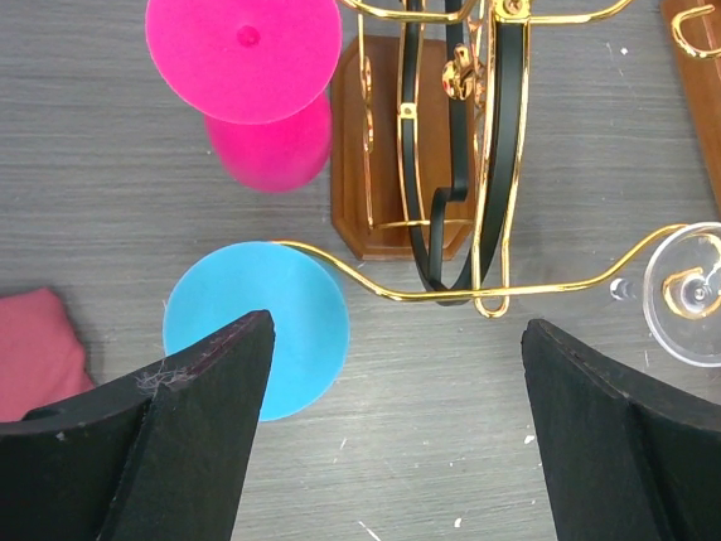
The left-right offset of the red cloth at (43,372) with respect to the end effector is 29.3 centimeters left.
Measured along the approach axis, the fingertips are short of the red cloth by 10.5 centimeters.
